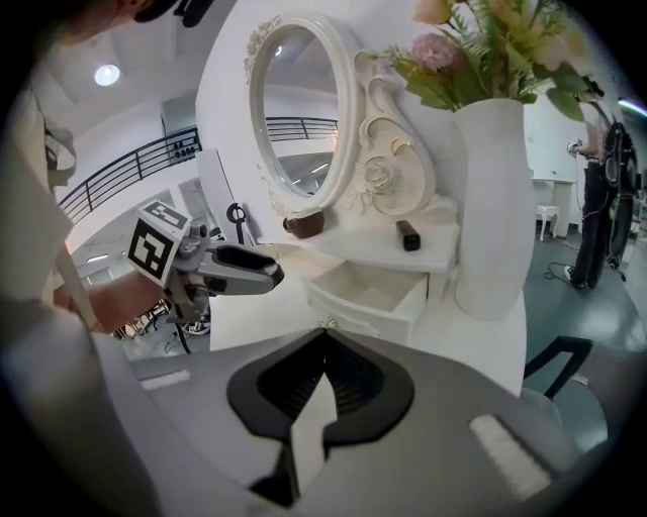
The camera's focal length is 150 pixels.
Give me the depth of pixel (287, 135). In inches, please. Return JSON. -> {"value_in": 147.7}
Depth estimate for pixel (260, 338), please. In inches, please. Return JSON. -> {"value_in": 9.2}
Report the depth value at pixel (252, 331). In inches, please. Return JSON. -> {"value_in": 10.1}
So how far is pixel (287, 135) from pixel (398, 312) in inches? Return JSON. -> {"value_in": 206.2}
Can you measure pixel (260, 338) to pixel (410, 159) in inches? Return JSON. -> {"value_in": 15.5}
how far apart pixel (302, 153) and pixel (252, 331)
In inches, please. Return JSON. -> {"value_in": 184.9}
